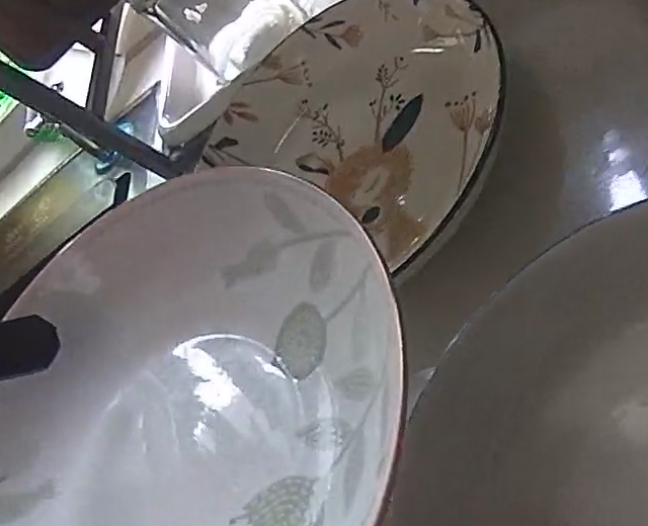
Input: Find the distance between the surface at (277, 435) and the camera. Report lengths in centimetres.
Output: 17 cm
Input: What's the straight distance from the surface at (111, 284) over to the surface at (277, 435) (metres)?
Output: 0.07 m
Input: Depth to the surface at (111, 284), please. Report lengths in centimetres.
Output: 21 cm
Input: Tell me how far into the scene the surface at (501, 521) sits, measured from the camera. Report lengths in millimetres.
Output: 220 mm
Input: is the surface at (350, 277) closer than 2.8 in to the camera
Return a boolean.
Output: false
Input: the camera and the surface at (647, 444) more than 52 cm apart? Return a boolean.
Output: false
